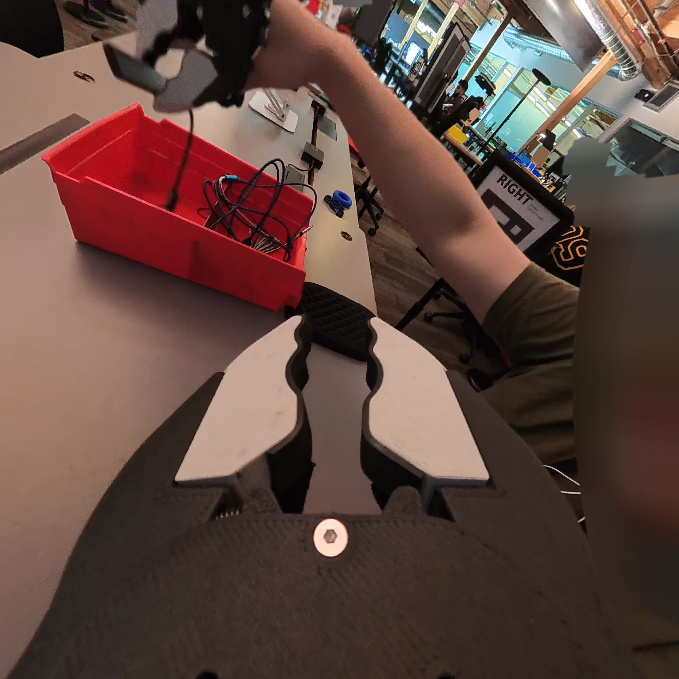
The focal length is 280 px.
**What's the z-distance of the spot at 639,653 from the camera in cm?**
22.4

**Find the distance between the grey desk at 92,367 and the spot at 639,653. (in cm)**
53.4

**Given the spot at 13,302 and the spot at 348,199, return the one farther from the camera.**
spot at 348,199

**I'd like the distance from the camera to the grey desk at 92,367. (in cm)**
28.6

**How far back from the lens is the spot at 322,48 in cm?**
27.5

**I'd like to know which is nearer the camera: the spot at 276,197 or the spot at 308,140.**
spot at 276,197

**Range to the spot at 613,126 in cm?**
493.9

